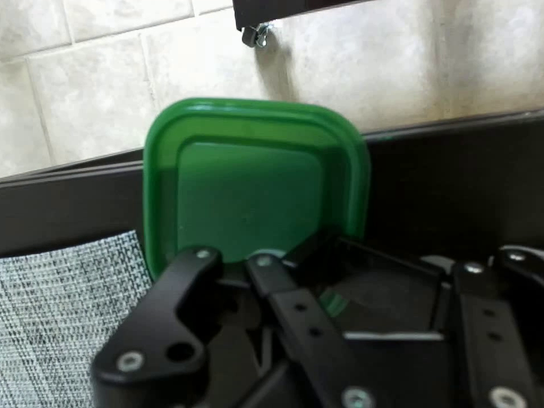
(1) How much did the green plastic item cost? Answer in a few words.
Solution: Can't tell from the photo.
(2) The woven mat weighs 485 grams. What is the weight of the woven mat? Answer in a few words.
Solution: 485 grams
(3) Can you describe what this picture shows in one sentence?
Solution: A black gripper is over a green, rounded-square plastic item near the edge of a dark surface, with a woven grey mat to the left and a light tiled floor beyond.
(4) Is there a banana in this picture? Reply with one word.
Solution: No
(5) Estimate the distance between the camera and the floor seen at x=86, y=107.
Solution: 97.5cm.
(6) Distance, the floor seen at x=86, y=107 to the green lid seen at x=250, y=192?
Solution: 95.4cm.
(7) distance camera the green lid seen at x=250, y=192
Solution: 15.7cm.
